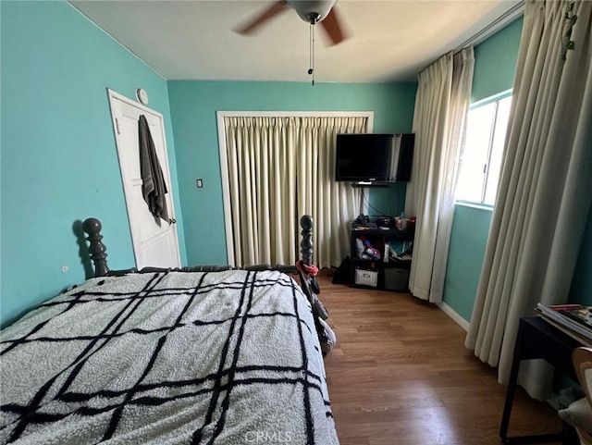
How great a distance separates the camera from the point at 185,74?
8.55 feet

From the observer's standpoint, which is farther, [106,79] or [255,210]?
[255,210]

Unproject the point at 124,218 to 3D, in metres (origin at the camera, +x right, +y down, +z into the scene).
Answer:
(-1.48, -0.03, 1.99)

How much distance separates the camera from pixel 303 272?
1732mm

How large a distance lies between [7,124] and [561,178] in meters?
2.92

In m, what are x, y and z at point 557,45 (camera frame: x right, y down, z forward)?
(1.44, -0.97, 1.27)

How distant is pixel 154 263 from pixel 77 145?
4.34 ft

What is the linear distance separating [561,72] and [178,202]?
11.5 feet

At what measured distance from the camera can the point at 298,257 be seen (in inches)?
131

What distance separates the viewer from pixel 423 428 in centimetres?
134

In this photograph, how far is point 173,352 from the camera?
877 mm

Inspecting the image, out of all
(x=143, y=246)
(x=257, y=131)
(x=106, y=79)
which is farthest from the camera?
(x=257, y=131)

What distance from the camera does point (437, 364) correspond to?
1.79 meters

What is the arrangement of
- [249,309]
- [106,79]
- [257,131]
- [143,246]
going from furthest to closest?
[257,131]
[143,246]
[106,79]
[249,309]

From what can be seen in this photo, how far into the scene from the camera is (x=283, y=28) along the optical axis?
174cm

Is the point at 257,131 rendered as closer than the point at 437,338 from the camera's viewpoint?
No

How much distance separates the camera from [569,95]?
123cm

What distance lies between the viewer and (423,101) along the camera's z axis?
2613 millimetres

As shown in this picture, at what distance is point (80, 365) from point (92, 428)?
12.3 inches

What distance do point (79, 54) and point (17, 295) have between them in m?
1.56

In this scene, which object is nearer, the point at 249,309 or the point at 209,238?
the point at 249,309

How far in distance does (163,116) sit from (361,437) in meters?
3.39

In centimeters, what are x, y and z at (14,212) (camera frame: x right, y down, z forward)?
(-142, -5, 117)
